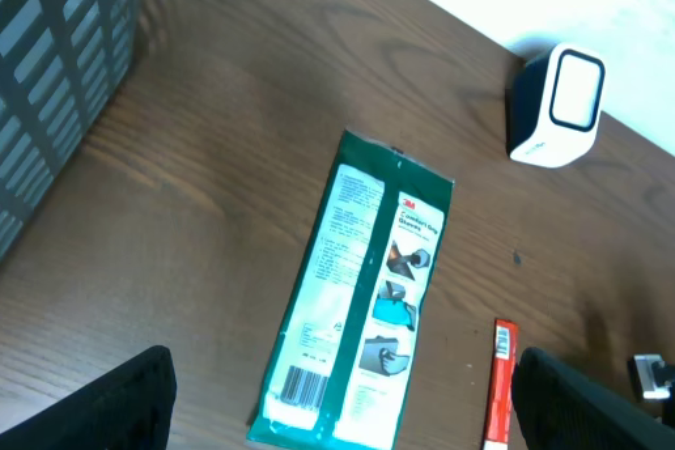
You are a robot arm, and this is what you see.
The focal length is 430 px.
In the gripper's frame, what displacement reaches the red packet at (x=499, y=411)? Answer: Right by 6.6 inches, then down by 12.0 inches, then forward by 9.5 inches
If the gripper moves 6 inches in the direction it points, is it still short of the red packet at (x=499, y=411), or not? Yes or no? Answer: Yes
